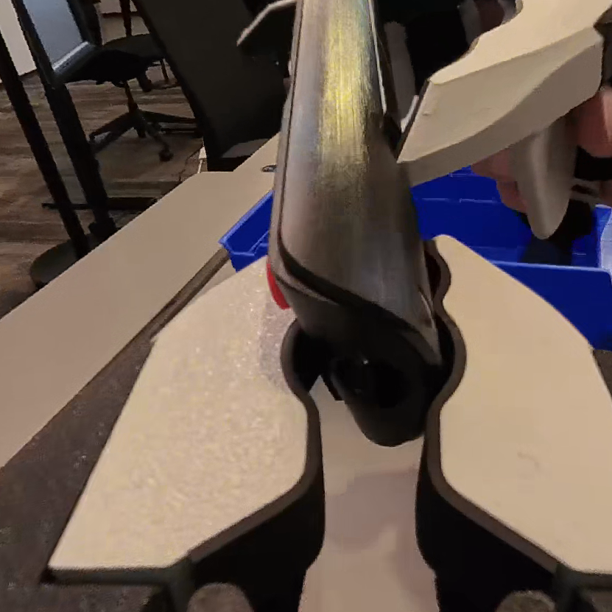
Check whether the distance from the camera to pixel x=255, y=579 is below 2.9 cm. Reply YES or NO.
NO
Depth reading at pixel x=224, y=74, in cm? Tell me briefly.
About 145.3 cm.
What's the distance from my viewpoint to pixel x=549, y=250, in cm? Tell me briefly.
It's roughly 53.9 cm from the lens.
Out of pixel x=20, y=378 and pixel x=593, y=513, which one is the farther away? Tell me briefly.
I'd go with pixel x=20, y=378.
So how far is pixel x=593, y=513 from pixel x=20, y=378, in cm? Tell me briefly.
Looks like 54.0 cm.
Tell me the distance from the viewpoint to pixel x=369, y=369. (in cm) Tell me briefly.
9.0 cm.
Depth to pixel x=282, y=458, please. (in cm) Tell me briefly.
Maybe 7.7 cm.
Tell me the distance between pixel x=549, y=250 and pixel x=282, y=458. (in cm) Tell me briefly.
Just about 52.6 cm.
